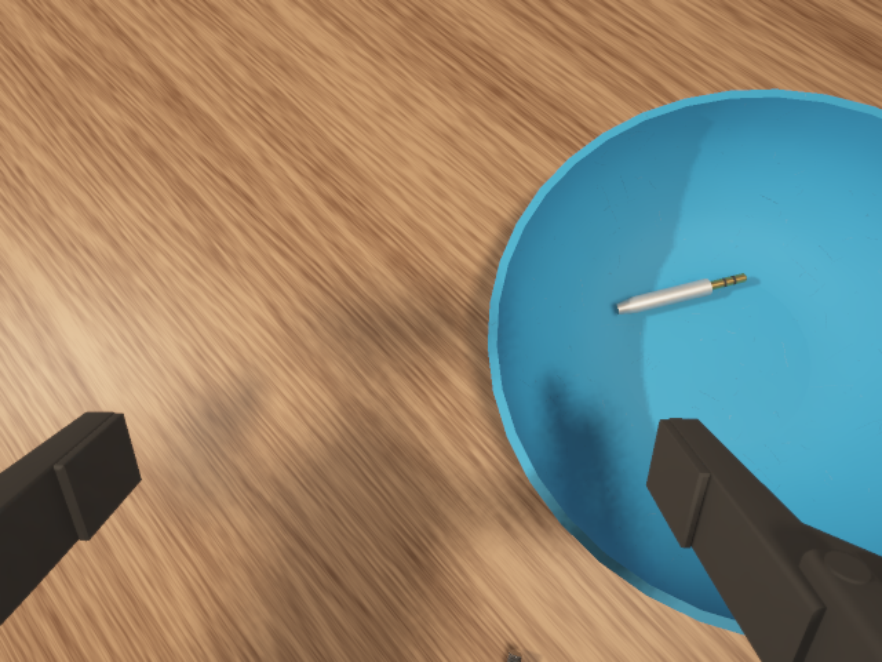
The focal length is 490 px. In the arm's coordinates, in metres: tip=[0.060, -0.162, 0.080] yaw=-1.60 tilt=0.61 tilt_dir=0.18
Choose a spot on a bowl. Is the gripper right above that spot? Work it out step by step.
Bowl: pixel (714, 352)
Where the gripper would land if lowered straight down: (452, 442)
Gap right in the image ≈ 0.101 m
Gap up in the image ≈ 0.035 m
Image right, in the arm's axes = (cos(yaw), sin(yaw)) = (cos(-1.60), sin(-1.60)) = (-0.029, -1.000)
Image up, in the arm's axes = (-sin(yaw), cos(yaw)) = (1.000, -0.029)
Move = gap right × image right + gap up × image up = 0.101 × (-0.029, -1.000) + 0.035 × (1.000, -0.029) = (0.032, -0.102) m
Target = tip + move = (0.060, -0.162) + (0.032, -0.102) = (0.092, -0.264) m
Distance to move = √(0.032² + (-0.102)²) = 0.107 m
Lined up (within 0.02 m)? 0.107 ≥ 0.02, so no
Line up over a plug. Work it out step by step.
Plug: pixel (675, 294)
Where the gripper would land if lowered straight down: (452, 442)
Gap right in the image ≈ 0.087 m
Gap up in the image ≈ 0.056 m
Image right, in the arm's axes = (cos(yaw), sin(yaw)) = (cos(-1.60), sin(-1.60)) = (-0.029, -1.000)
Image up, in the arm's axes = (-sin(yaw), cos(yaw)) = (1.000, -0.029)
Move = gap right × image right + gap up × image up = 0.087 × (-0.029, -1.000) + 0.056 × (1.000, -0.029) = (0.053, -0.089) m
Target = tip + move = (0.060, -0.162) + (0.053, -0.089) = (0.113, -0.251) m
Distance to move = √(0.053² + (-0.089)²) = 0.104 m
Lined up before the move (within 0.02 m)? 0.104 ≥ 0.02, so no
